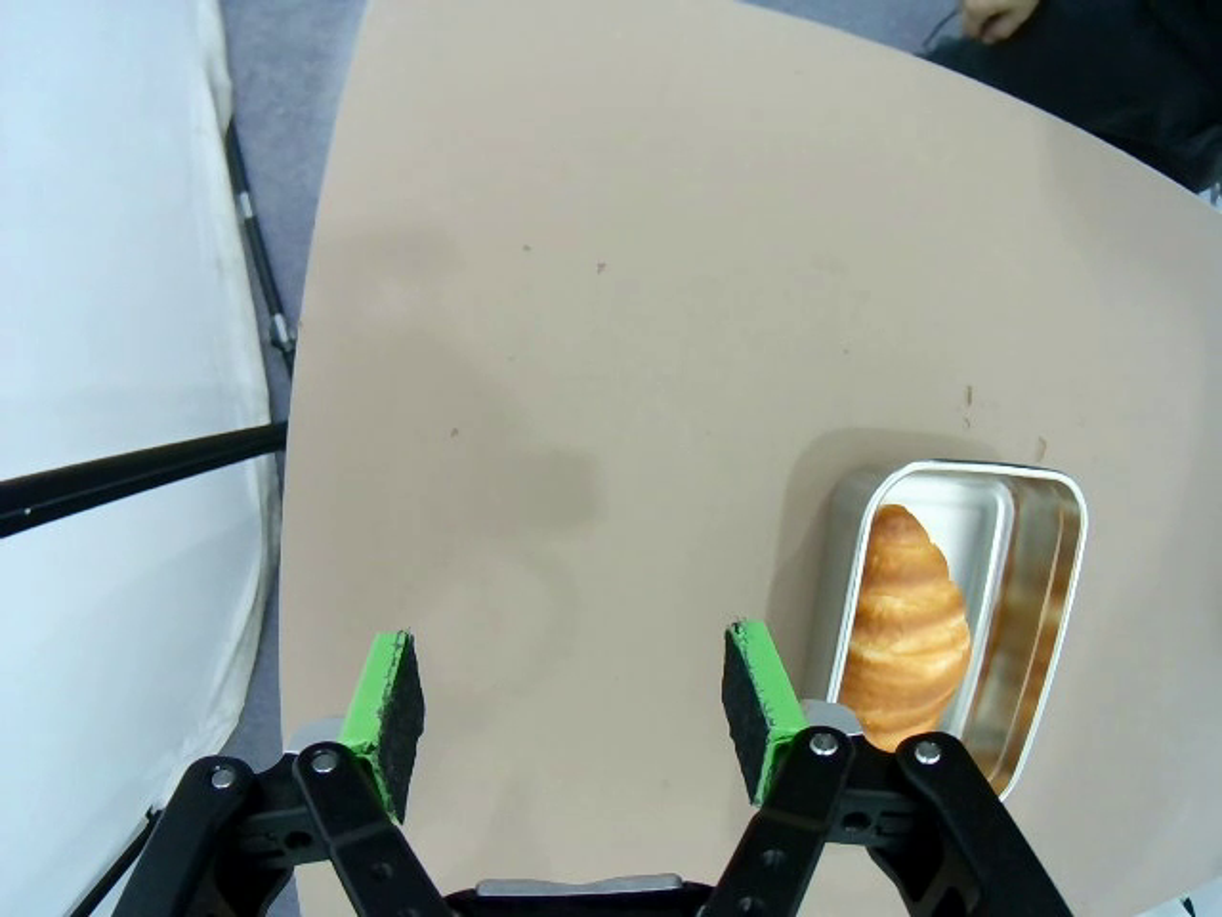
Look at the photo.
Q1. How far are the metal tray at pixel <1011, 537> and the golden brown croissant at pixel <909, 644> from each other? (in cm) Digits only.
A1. 10.6

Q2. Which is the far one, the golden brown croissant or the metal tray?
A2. metal tray

